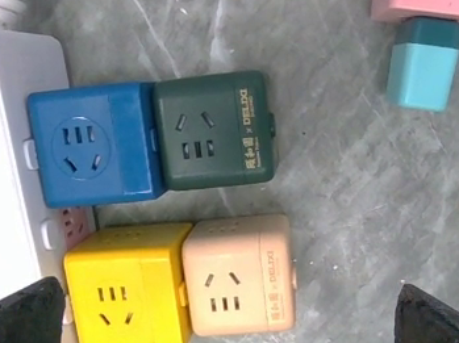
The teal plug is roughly 3.4 centimetres across.
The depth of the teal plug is 28.2 centimetres.
